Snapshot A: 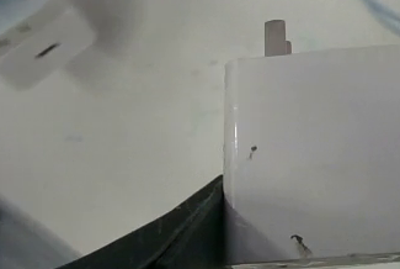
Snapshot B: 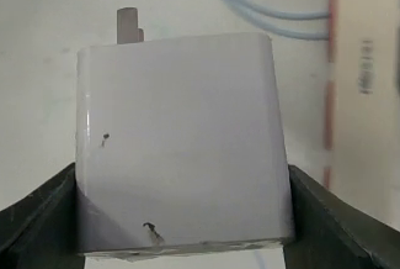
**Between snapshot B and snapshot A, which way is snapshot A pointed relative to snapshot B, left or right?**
left

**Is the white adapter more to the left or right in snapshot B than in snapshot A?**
left

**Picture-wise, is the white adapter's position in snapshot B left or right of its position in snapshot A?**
left

